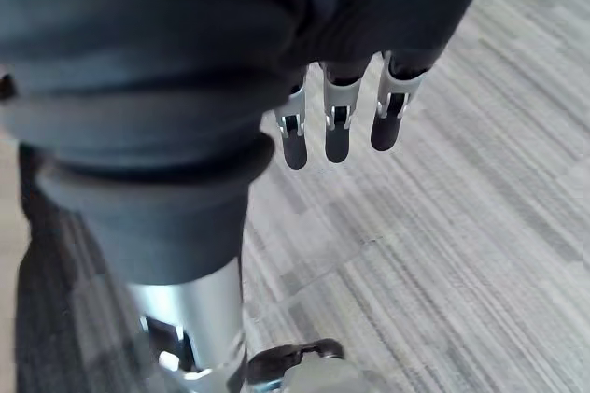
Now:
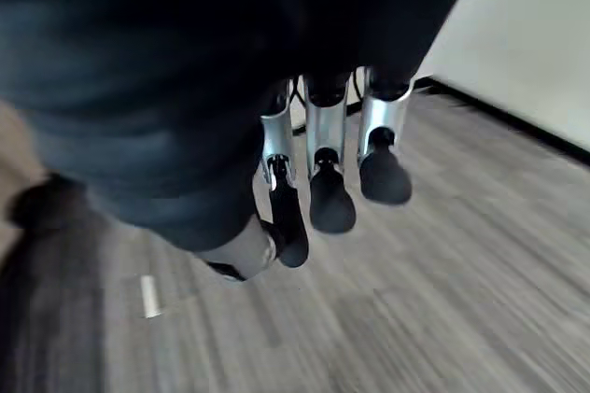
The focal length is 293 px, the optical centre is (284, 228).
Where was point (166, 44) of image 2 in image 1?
on the gripper
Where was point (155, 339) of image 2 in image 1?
hidden
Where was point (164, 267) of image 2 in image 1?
hidden
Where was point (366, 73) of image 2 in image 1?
on the gripper
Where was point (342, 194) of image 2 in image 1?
moved
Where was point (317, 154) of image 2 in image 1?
moved
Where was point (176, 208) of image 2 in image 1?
on the gripper
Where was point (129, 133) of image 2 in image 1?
on the gripper
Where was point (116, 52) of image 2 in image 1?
on the gripper
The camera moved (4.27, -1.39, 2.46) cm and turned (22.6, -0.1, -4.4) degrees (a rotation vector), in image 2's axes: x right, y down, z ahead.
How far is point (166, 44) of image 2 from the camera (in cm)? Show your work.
Same point in image 1: it moves with the camera, so can't triangulate
Depth ≈ 4.0 cm
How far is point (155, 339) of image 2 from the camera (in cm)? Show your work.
Same point in image 1: hidden, so can't triangulate
Depth ≈ 56.5 cm
